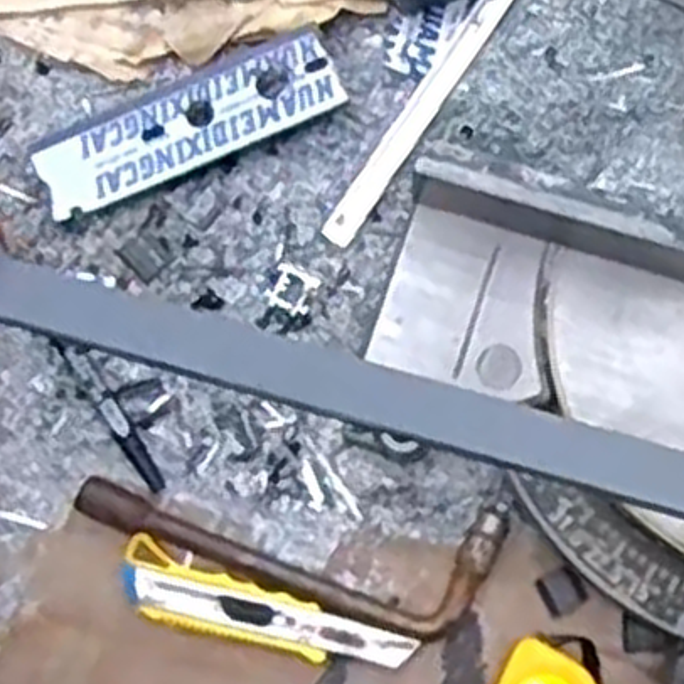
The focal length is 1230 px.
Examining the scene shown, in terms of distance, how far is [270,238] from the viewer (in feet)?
2.704

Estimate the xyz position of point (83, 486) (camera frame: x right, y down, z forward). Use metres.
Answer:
(-0.159, 0.088, 0.804)

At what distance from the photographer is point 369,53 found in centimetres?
84.0

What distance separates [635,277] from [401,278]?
138 mm

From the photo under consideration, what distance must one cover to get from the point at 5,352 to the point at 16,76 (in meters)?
0.196

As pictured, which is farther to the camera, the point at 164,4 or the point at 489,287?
the point at 164,4

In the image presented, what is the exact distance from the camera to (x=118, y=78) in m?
0.863

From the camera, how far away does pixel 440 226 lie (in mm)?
722

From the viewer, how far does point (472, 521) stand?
2.543 ft

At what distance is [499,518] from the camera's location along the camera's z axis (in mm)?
758

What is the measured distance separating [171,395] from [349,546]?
0.494 feet

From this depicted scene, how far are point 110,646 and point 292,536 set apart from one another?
0.123 m

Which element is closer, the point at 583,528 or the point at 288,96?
the point at 583,528

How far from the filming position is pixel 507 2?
824 millimetres

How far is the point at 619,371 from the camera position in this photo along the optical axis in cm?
70.7

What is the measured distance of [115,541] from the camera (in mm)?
793

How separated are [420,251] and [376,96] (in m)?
0.163

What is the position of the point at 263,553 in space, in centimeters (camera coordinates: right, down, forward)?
(-4.7, 12.9, 78.8)

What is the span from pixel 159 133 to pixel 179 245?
75mm

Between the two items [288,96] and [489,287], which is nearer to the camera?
[489,287]

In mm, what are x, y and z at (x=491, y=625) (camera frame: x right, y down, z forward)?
(91, 170, 760)
